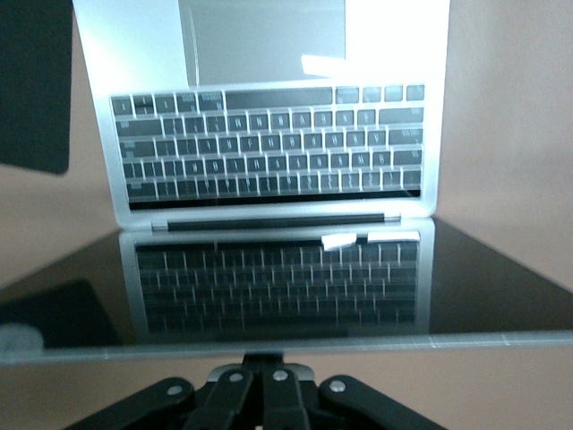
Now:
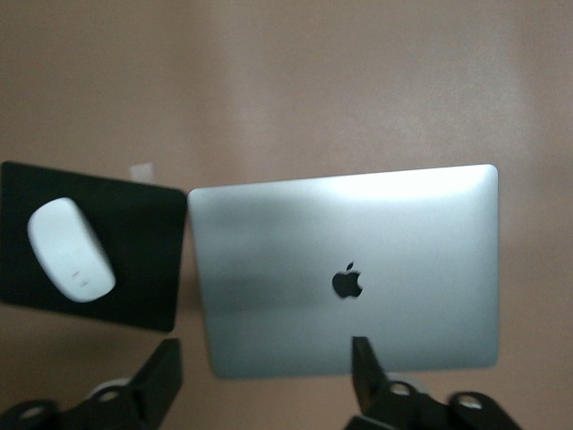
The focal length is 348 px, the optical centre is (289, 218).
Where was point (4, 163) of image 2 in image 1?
out of view
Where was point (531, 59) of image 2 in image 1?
out of view
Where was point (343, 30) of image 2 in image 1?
out of view
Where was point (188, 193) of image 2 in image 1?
out of view
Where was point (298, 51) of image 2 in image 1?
out of view
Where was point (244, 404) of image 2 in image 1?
hidden
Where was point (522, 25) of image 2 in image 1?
out of view
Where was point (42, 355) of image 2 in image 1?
out of view
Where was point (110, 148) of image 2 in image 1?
out of view
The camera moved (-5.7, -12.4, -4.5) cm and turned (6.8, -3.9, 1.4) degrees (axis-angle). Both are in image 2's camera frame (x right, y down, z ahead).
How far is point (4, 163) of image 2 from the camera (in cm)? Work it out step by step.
Same point in image 1: out of view, so can't triangulate
Depth ≈ 36.5 cm
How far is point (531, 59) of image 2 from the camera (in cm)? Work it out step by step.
Same point in image 1: out of view, so can't triangulate
Depth ≈ 31.9 cm
